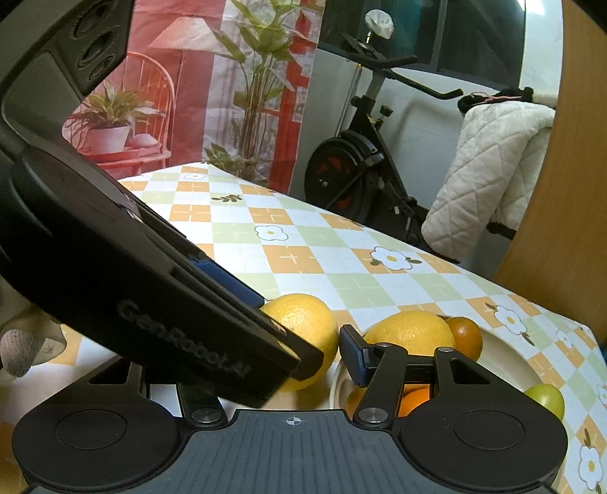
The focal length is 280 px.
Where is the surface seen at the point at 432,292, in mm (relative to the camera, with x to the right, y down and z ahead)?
(157, 29, 291)

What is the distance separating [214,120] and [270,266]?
0.765 metres

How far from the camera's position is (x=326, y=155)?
1.237 metres

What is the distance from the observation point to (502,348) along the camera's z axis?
7.38 inches

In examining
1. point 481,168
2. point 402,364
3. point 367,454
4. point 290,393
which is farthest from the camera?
point 481,168

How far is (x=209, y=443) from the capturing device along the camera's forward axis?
48mm

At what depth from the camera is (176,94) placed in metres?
0.709

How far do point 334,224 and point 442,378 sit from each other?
345mm

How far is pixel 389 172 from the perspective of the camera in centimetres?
100.7

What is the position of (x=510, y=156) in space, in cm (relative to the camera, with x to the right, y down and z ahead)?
(50.9, -25.8, 48.3)

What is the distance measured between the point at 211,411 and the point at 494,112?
831mm

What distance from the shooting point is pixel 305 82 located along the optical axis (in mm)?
898

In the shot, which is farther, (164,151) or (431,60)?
(431,60)

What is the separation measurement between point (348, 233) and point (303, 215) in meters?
0.071

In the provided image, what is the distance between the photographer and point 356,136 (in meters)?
1.074

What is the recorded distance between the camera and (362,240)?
372 mm

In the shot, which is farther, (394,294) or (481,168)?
(481,168)

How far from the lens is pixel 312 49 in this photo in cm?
82.4

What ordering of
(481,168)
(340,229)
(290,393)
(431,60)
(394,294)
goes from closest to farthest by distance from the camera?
(290,393), (394,294), (340,229), (481,168), (431,60)

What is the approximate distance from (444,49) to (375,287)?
1447 millimetres

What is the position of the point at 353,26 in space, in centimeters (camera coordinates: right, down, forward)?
(35.6, -140.6, 119.2)

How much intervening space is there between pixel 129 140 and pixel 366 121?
88.8 cm

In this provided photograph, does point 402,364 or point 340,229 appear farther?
point 340,229
